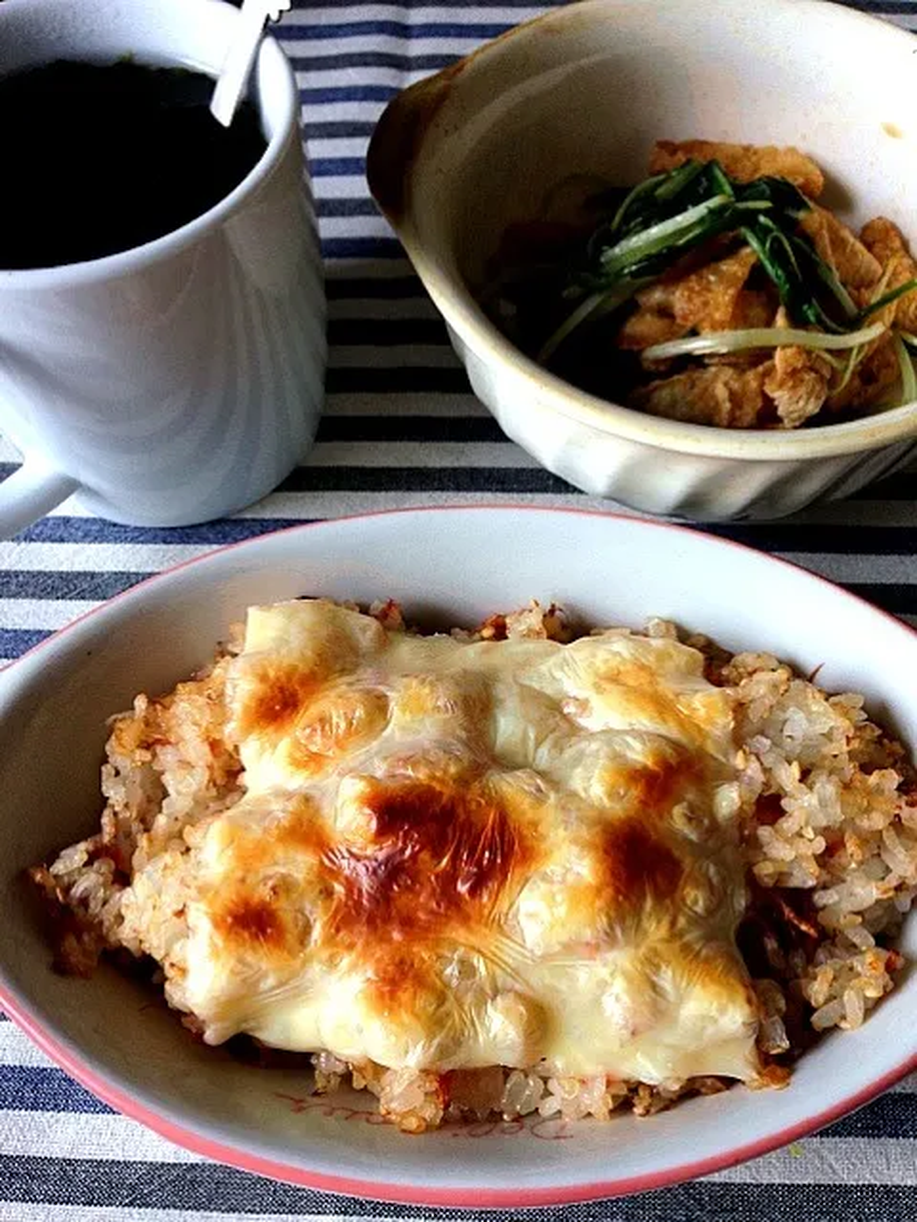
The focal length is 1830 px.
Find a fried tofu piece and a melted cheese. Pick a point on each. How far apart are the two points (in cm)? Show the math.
Fried tofu piece: at (742, 161), depth ≈ 39.3 cm
Melted cheese: at (476, 854), depth ≈ 30.5 cm
Offset across the image ≈ 14.9 cm
Depth offset = 39.3 - 30.5 = 8.8 cm
Straight-line distance = √(offset across the image² + depth offset²) = √(14.9² + 8.8²) = 17.3 cm
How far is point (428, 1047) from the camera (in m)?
0.299
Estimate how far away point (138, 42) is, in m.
0.350
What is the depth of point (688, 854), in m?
0.308
